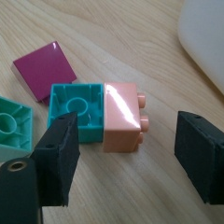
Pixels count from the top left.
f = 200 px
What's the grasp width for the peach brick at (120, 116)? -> approximately 24 millimetres
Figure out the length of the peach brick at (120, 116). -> approximately 42 millimetres
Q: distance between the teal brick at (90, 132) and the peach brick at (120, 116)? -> approximately 20 millimetres
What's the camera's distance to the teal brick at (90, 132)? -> approximately 114 millimetres
